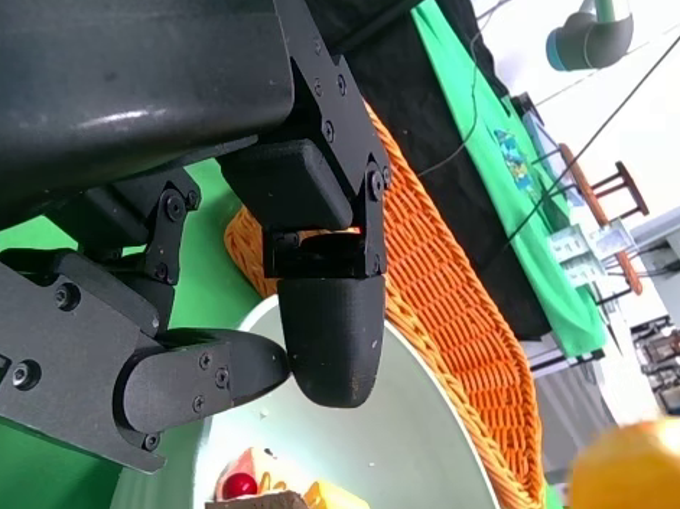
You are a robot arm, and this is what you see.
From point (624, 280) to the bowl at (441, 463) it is ninety-five centimetres.
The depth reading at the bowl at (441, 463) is thirty-one centimetres.
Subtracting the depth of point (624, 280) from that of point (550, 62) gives twenty-nine centimetres.
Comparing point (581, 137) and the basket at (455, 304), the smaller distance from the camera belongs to the basket at (455, 304).
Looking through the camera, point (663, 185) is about two hundred centimetres away.
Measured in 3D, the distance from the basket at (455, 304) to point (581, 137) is one hundred sixty centimetres.
